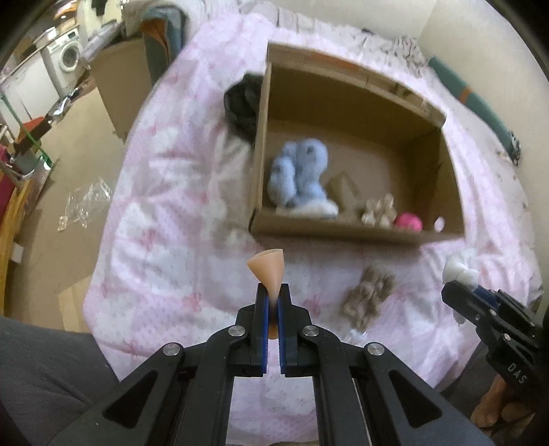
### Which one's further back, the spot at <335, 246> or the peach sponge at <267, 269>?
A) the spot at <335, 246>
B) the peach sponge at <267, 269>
A)

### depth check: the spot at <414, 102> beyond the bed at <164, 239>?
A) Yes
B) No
A)

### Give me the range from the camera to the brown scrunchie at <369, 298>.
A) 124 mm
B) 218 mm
B)

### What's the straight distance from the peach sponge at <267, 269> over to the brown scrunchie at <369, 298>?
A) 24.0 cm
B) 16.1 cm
B)

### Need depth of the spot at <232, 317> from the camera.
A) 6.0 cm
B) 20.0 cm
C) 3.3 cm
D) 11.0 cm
B)

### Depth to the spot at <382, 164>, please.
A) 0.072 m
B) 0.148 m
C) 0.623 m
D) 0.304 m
D)

